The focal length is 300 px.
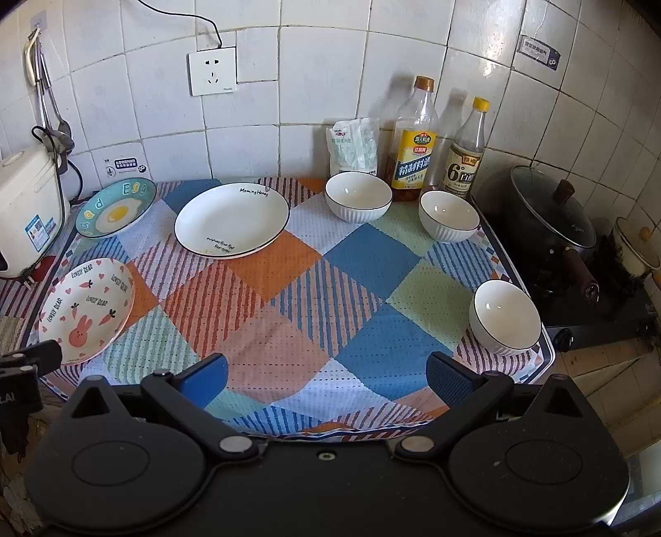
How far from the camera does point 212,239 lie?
474mm

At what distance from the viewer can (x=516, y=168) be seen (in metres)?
0.543

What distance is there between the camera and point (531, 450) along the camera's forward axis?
4.6cm

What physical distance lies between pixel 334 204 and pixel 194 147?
0.323 meters

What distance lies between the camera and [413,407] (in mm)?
380

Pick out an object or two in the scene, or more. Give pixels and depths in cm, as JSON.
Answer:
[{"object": "plain white plate", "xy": [231, 219], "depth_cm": 50.6}, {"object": "pink rabbit plate", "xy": [87, 308], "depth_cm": 37.6}, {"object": "bottles", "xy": [413, 156], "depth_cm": 51.1}, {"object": "black lidded pot", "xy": [550, 219], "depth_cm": 45.0}, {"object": "bag", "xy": [354, 145], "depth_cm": 52.5}, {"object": "teal egg plate", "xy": [117, 213], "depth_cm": 51.5}]

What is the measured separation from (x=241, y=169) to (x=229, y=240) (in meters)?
0.205

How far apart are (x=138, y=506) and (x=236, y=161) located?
0.631m

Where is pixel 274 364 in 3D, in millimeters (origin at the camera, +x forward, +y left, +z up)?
(355, 61, -96)

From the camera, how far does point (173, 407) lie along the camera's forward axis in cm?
6.8

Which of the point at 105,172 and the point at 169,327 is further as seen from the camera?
the point at 105,172

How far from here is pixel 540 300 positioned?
0.521 metres

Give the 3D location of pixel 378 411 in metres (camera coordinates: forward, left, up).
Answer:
(0.380, -0.071, -0.170)

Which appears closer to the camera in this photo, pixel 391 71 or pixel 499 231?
pixel 391 71

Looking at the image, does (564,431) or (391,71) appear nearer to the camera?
(564,431)

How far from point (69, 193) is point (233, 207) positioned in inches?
18.82

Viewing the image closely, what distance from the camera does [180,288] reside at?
41.7 centimetres

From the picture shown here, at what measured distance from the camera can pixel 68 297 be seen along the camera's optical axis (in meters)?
0.377
